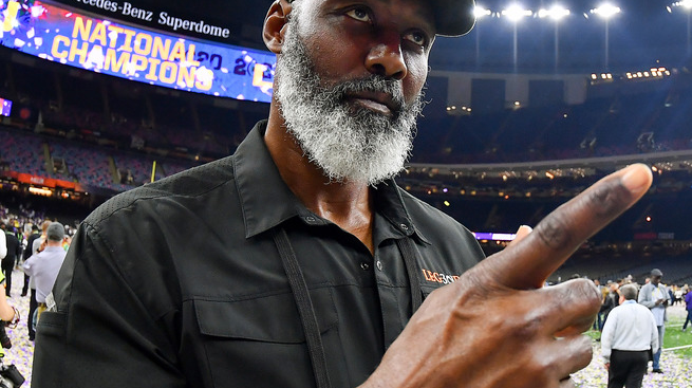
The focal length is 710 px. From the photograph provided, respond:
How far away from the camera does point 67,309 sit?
3.84ft

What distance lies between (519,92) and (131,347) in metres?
58.6

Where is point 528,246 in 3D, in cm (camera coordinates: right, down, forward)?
(22, 6, 87)

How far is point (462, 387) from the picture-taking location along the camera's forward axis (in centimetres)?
93

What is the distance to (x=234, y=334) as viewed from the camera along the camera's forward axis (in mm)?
1231

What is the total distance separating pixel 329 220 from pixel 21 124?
159 feet

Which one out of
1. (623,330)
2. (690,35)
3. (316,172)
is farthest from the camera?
(690,35)

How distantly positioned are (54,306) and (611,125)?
189 feet

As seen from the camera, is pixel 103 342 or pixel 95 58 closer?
pixel 103 342

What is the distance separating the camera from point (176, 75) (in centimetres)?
4663

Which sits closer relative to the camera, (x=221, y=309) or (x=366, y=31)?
(x=221, y=309)

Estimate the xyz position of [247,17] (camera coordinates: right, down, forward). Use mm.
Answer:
(-6796, -12183, 49843)

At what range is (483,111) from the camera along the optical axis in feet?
189

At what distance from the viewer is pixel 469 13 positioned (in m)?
1.77

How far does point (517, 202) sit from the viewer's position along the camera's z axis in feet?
182

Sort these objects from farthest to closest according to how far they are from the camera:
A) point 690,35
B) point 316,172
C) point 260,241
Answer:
1. point 690,35
2. point 316,172
3. point 260,241

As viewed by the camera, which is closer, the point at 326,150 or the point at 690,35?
the point at 326,150

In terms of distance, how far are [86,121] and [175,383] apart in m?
51.4

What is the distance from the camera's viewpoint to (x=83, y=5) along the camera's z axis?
143 feet

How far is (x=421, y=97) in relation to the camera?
1.88m

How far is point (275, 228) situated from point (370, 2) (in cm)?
54

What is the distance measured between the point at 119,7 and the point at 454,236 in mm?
46161

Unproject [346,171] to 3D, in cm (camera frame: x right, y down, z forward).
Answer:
(0, -5, 162)
